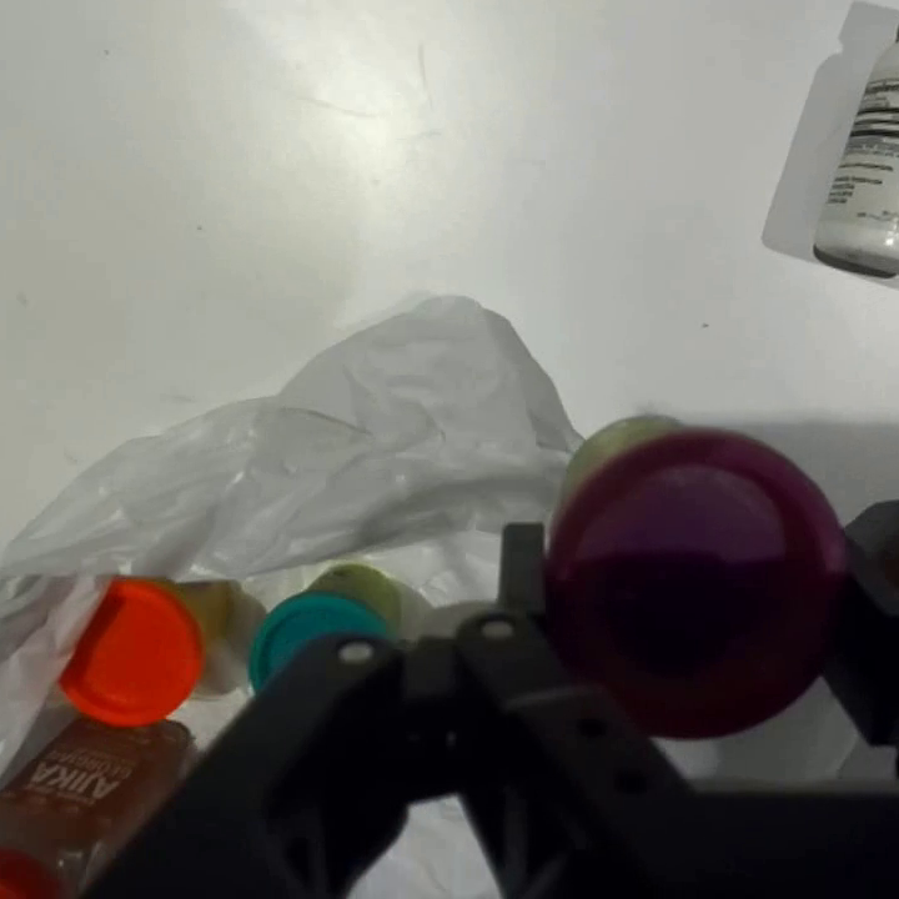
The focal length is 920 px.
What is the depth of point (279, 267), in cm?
33.4
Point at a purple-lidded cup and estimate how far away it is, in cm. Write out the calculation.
Position in the image: (692, 569)
Edge pixels: (549, 547), (835, 619)
Apparent span = √((835 - 549)² + (619 - 547)²) = 295 px
Real span ≈ 4.8 cm
Depth = focal length · real span / apparent span = 920 · 4.8 / 295 = 15.0 cm
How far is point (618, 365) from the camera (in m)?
0.337
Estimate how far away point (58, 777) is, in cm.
31.6
